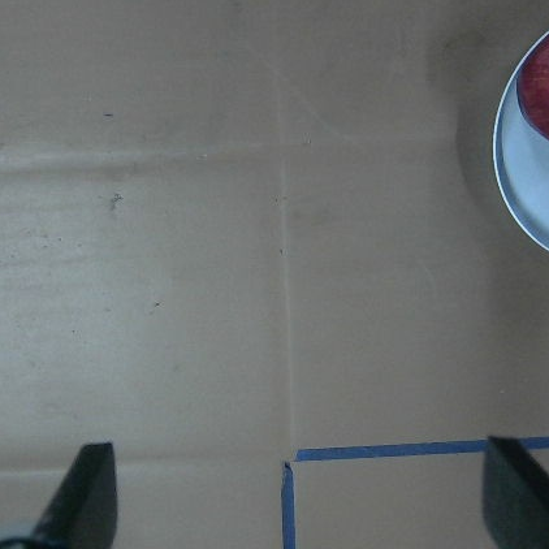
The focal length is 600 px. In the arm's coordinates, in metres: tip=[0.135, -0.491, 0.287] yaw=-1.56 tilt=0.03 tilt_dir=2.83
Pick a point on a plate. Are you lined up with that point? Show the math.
Plate: at (532, 168)
Where the gripper would land: (272, 267)
Error right in the picture ~ 0.187 m
Error up in the picture ~ 0.070 m
Picture right, in the arm's axes = (cos(yaw), sin(yaw)) = (cos(-1.56), sin(-1.56)) = (0.011, -1.000)
Picture up, in the arm's axes = (-sin(yaw), cos(yaw)) = (1.000, 0.011)
Move = error right * picture right + error up * picture up = 0.187 * (0.011, -1.000) + 0.070 * (1.000, 0.011) = (0.072, -0.186) m
Target = tip + move = (0.135, -0.491) + (0.072, -0.186) = (0.207, -0.677) m
Length of the move = sqrt(0.072**2 + (-0.186)**2) = 0.199 m
Lined up (within 0.02 m)? 0.199 >= 0.02, so no
